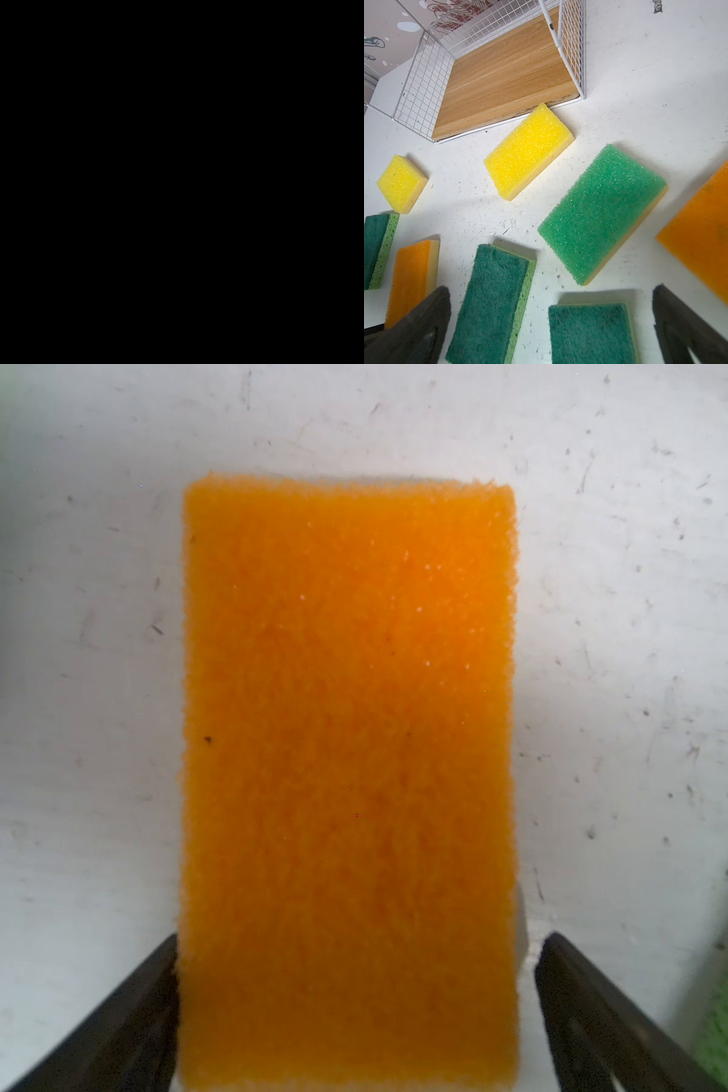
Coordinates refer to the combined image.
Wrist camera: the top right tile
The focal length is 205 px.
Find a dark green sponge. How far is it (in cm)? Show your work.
Location: (592, 334)
Opposite edges: (550, 335), (631, 333)
Span in the image = sqrt((631 - 550)**2 + (335 - 333)**2) = 81 px
Real span ~ 6.8 cm
Distance = focal length * real span / span in the image = 205 * 6.8 / 81 = 17.2 cm
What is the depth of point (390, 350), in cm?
6.1
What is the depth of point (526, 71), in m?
0.323
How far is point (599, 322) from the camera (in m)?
0.165
